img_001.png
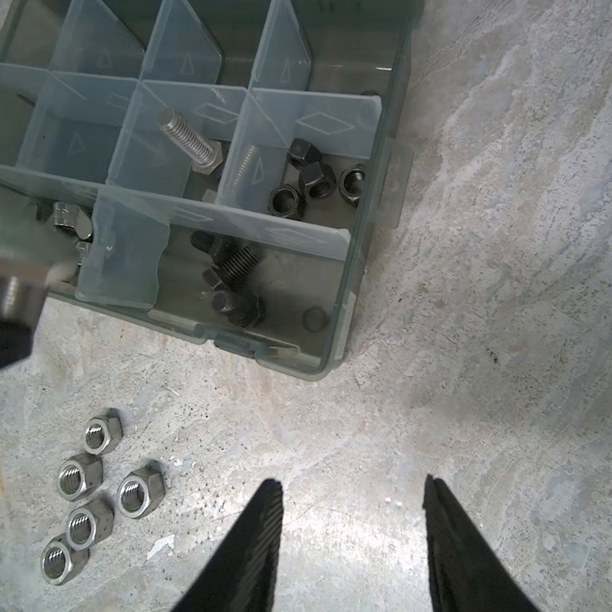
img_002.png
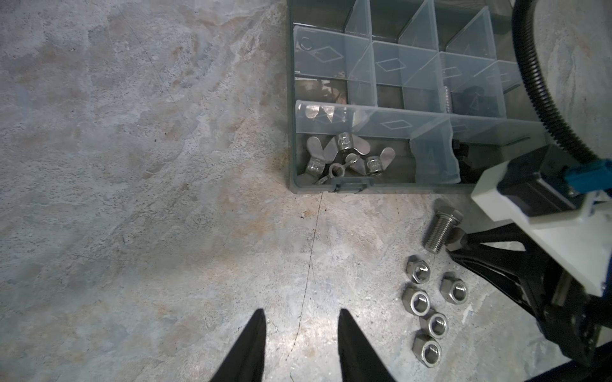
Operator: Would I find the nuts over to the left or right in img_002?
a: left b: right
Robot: b
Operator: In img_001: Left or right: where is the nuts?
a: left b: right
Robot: a
